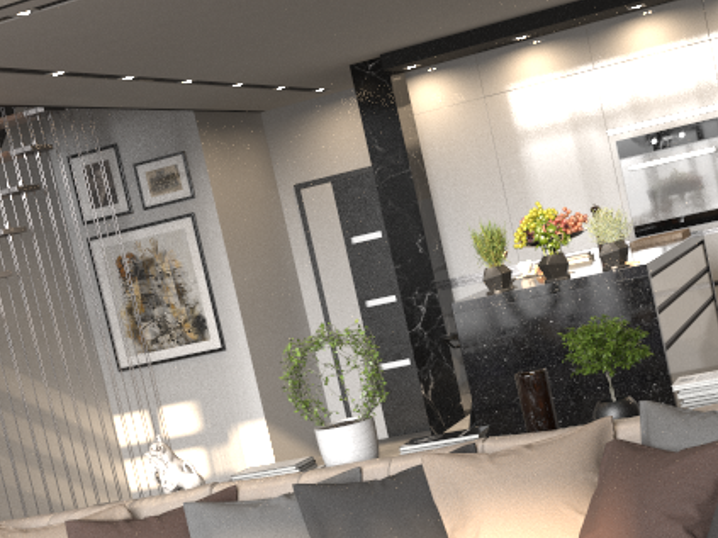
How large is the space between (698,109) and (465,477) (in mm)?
5552

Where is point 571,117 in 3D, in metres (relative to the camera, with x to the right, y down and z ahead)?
(1.37, -0.96, 9.66)

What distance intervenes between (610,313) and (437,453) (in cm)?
218

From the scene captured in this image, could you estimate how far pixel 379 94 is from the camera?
9723 millimetres

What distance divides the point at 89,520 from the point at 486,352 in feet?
7.71

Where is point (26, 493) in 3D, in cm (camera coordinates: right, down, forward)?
(-216, 146, 959)

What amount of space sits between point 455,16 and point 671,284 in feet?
7.67

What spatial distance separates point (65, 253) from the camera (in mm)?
10686

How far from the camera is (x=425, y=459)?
4.54m

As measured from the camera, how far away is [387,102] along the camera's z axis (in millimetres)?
9706

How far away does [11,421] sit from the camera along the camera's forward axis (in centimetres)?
960

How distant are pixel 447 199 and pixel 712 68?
1894mm

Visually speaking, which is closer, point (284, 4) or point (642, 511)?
point (642, 511)

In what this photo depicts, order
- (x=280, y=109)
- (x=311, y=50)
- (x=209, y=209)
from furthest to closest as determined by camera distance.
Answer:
1. (x=280, y=109)
2. (x=209, y=209)
3. (x=311, y=50)

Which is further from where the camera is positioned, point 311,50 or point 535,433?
point 311,50

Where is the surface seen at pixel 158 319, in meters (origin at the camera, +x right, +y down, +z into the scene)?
(-1.43, 0.37, 10.60)

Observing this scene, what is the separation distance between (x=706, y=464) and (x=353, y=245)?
295 inches

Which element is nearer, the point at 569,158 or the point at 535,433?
the point at 535,433

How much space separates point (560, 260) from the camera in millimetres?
6689

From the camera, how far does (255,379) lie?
34.2ft

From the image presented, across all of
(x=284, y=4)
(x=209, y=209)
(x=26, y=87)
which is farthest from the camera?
(x=209, y=209)

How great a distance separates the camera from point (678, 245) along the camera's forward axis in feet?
24.5

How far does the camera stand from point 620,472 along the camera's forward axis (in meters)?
4.13
